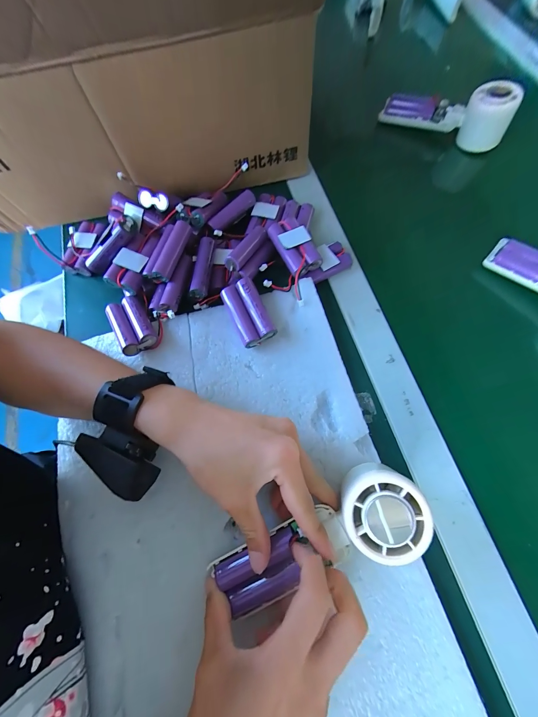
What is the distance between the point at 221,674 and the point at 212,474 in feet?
0.356

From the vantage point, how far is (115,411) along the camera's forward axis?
0.220 meters

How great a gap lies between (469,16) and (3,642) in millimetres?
995

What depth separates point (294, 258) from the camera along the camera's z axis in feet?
1.051

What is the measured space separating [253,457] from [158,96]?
1.243 ft

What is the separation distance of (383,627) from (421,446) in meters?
0.141

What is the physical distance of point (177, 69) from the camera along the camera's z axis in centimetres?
27.3

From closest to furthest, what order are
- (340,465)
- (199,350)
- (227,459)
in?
(227,459) → (340,465) → (199,350)

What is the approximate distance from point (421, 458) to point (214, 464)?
190 mm

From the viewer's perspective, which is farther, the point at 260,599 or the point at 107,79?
the point at 107,79

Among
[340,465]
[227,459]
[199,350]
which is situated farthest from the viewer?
[199,350]

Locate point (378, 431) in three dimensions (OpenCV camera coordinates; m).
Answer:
(0.104, 0.069, 0.277)

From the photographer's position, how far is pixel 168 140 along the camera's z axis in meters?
0.397

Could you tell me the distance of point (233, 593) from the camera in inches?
8.45

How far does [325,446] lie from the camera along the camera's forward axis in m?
0.264

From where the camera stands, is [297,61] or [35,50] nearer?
[35,50]

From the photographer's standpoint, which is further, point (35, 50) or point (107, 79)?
point (107, 79)

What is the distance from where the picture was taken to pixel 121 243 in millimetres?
306

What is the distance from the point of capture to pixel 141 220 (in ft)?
1.077

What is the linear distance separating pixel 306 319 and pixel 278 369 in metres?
0.060

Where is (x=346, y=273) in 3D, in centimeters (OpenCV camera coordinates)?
(8.9, -9.8, 33.5)

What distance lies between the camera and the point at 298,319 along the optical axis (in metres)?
0.303

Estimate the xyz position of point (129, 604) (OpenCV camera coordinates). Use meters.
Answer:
(-0.106, 0.188, 0.223)
